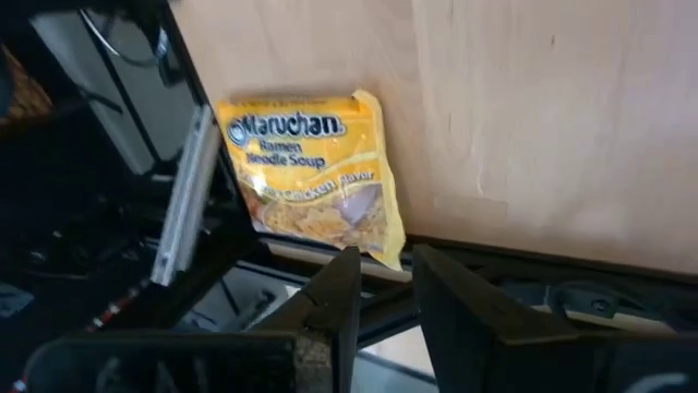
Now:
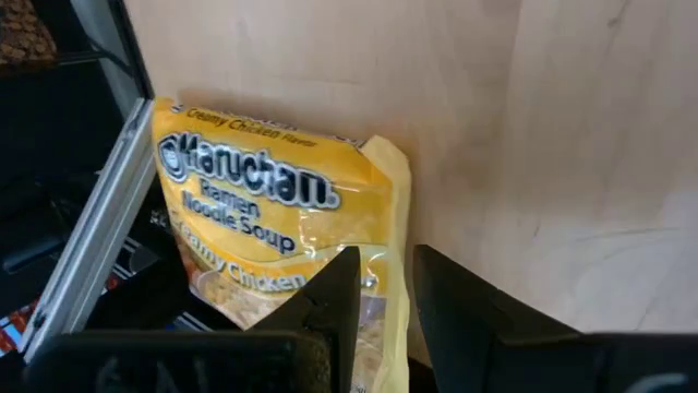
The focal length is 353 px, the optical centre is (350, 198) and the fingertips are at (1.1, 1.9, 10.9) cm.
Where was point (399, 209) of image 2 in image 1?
[378, 125]
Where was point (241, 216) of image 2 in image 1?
[289, 155]
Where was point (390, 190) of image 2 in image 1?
[372, 116]
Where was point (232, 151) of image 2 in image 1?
[279, 116]
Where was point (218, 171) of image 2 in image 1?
[271, 131]
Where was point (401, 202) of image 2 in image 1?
[378, 121]
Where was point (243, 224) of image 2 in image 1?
[291, 159]
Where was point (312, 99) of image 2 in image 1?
[319, 78]
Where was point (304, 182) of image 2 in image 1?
[325, 122]
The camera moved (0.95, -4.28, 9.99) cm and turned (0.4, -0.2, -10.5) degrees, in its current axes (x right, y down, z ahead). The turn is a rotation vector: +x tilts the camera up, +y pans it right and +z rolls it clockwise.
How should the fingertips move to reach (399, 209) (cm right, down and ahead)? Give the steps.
Match in image 1: (378, 125)
Lens distortion: small
Corrected for the turn = (378, 125) rotated by (-0.4, 0.2, 10.5) degrees = (392, 134)
Disparity in y = 134 - 209 = -75 px
Pixels from centre = 134 - 198 = -64 px
Depth = (focal length × move down - pixels from centre × move ahead) / disparity = (353 × (-4.28) - (-64) × 9.99) / (-75) = (-1510.84 - (-639.36)) / (-75) = -871.48 / (-75) = 11.6 cm
Right of the camera = (x - centre x) × depth / focal length = (399 - 350) × 11.6 / 353 = 1.6 cm
Down from the camera = (y - centre y) × depth / focal length = (209 - 198) × 11.6 / 353 = 0.4 cm
From the fingertips = (right, down, depth) - fingertips = (1.6, 0.4, 11.6) - (1.1, 1.9, 10.9) = (0.5, -1.5, 0.7) cm
Would the fingertips close on that exact spot? maybe
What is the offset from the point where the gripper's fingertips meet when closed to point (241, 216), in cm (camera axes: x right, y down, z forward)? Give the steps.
Match in image 1: (289, 155)
Lens distortion: small
Corrected for the turn = (289, 155) rotated by (-0.4, 0.2, 10.5) degrees = (299, 147)
Disparity in y = 147 - 216 = -69 px
Pixels from centre = 147 - 198 = -51 px
Depth = (focal length × move down - pixels from centre × move ahead) / disparity = (353 × (-4.28) - (-51) × 9.99) / (-69) = (-1510.84 - (-509.49)) / (-69) = -1001.35 / (-69) = 14.5 cm
Right of the camera = (x - centre x) × depth / focal length = (241 - 350) × 14.5 / 353 = -4.5 cm
Down from the camera = (y - centre y) × depth / focal length = (216 - 198) × 14.5 / 353 = 0.7 cm
From the fingertips = (right, down, depth) - fingertips = (-4.5, 0.7, 14.5) - (1.1, 1.9, 10.9) = (-5.6, -1.2, 3.6) cm
Would the fingertips close on that exact spot? no
